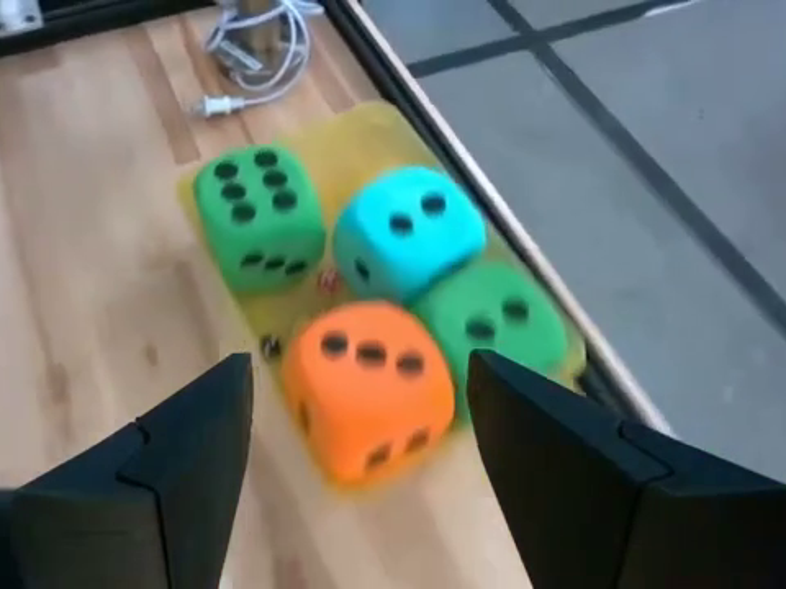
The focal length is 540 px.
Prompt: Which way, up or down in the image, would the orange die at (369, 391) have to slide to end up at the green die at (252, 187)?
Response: Up

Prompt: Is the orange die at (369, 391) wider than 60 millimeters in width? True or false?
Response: True

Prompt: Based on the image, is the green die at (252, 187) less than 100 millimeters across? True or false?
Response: True

